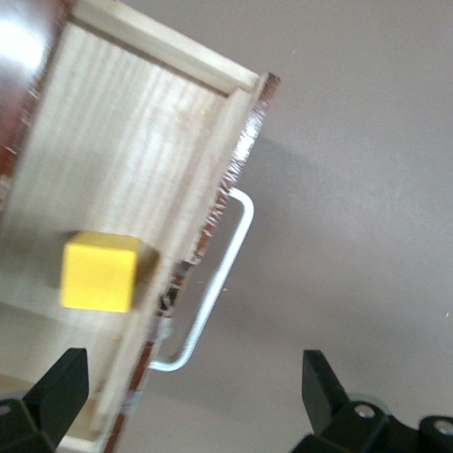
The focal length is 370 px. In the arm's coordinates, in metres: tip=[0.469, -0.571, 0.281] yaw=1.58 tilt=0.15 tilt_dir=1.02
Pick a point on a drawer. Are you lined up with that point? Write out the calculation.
Drawer: at (144, 127)
Going straight down, the gripper lands at: (185, 288)
Gap right in the picture ≈ -0.027 m
Gap up in the picture ≈ 0.122 m
Picture right, in the arm's axes = (cos(yaw), sin(yaw)) = (cos(1.58), sin(1.58)) = (-0.009, 1.000)
Picture up, in the arm's axes = (-sin(yaw), cos(yaw)) = (-1.000, -0.009)
Move = gap right * picture right + gap up * picture up = -0.027 * (-0.009, 1.000) + 0.122 * (-1.000, -0.009) = (-0.122, -0.028) m
New position = tip + move = (0.469, -0.571) + (-0.122, -0.028) = (0.347, -0.599) m
Distance to move = sqrt((-0.122)^2 + (-0.028)^2) = 0.125 m
Lined up (within 0.02 m)? 0.125 >= 0.02, so no
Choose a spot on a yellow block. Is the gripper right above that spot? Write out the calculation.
Yellow block: at (100, 260)
Going straight down, the gripper lands at: (185, 288)
Gap right in the picture ≈ -0.061 m
Gap up in the picture ≈ 0.026 m
Picture right, in the arm's axes = (cos(yaw), sin(yaw)) = (cos(1.58), sin(1.58)) = (-0.009, 1.000)
Picture up, in the arm's axes = (-sin(yaw), cos(yaw)) = (-1.000, -0.009)
Move = gap right * picture right + gap up * picture up = -0.061 * (-0.009, 1.000) + 0.026 * (-1.000, -0.009) = (-0.025, -0.061) m
New position = tip + move = (0.469, -0.571) + (-0.025, -0.061) = (0.444, -0.632) m
Distance to move = sqrt((-0.025)^2 + (-0.061)^2) = 0.066 m
Lined up (within 0.02 m)? 0.066 >= 0.02, so no
